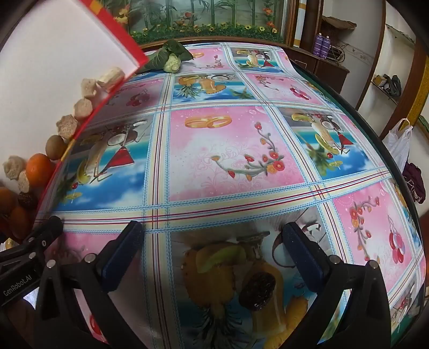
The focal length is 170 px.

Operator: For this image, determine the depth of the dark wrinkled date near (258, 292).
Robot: 86 millimeters or so.
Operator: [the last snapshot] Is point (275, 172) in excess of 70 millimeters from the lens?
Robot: yes
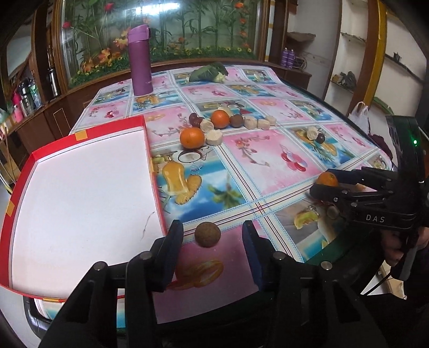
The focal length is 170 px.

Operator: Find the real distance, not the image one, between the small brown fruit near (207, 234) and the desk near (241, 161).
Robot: Around 125 millimeters.
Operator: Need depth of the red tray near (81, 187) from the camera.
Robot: It's about 170 millimeters away.
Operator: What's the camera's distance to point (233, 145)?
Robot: The camera is 250 millimeters from point (233, 145).
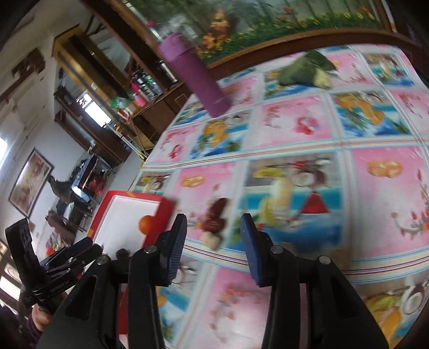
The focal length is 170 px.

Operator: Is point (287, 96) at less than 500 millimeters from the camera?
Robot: yes
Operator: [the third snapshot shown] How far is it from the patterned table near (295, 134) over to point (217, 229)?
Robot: approx 174 millimeters
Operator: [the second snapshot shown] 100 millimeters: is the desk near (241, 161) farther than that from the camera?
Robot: yes
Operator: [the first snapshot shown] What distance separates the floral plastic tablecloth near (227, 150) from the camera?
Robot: Depth: 158 millimeters.
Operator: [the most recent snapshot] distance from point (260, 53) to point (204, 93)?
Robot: Straight line: 892 millimeters.
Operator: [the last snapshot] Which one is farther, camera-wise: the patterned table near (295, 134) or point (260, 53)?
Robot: That's point (260, 53).
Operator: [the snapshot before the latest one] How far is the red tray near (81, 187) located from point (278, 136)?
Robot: Approximately 329 millimeters.
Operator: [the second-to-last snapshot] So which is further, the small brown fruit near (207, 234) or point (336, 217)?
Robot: I'd go with point (336, 217).
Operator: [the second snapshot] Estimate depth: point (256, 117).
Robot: It's about 322 millimeters away.
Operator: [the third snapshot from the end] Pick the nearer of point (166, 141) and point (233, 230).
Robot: It looks like point (233, 230) is nearer.
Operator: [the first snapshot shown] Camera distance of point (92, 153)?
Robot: The camera is 158 millimeters from point (92, 153).
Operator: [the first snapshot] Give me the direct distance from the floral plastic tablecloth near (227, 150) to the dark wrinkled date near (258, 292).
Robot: Looks like 125 millimeters.
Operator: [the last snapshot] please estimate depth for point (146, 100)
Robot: It's about 1577 millimeters away.
